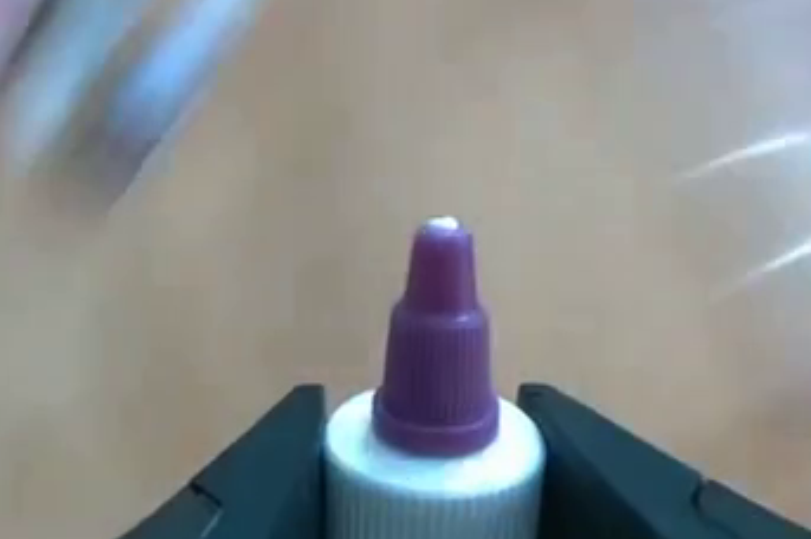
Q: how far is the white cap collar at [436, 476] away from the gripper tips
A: 2.9 cm.
